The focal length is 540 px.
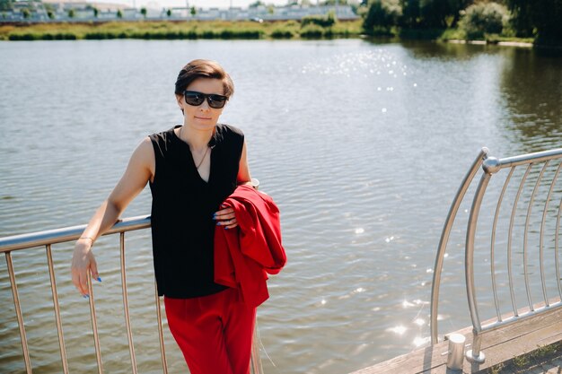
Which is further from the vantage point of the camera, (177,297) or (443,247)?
(443,247)

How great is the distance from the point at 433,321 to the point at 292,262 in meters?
3.87

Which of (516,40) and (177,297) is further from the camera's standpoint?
(516,40)

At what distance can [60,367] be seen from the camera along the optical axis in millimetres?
5512

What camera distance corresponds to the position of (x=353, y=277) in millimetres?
6969

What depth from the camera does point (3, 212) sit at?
30.2 feet

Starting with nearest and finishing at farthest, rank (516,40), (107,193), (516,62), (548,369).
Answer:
(548,369)
(107,193)
(516,62)
(516,40)

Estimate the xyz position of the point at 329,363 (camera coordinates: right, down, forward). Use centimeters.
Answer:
(49, 177, 538)

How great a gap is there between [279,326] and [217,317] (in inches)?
147

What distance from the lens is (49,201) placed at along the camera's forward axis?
31.9ft

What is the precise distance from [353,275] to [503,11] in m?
51.2

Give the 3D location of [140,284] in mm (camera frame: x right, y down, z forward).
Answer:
(-1804, 1256, 6883)

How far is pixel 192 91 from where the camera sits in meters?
2.36

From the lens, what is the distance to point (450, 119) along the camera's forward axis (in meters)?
16.4

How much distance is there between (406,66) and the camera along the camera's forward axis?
32.1m

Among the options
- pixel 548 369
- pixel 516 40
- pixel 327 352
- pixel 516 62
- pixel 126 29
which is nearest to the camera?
pixel 548 369

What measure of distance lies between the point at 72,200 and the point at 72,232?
799 cm

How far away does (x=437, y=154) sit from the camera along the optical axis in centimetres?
1248

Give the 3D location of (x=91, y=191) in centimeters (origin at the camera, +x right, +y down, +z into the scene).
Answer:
(-361, 9, 1020)

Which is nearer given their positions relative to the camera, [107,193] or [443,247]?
[443,247]

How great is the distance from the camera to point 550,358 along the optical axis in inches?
127

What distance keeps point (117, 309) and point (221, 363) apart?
437 centimetres

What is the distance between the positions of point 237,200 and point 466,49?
44647 mm
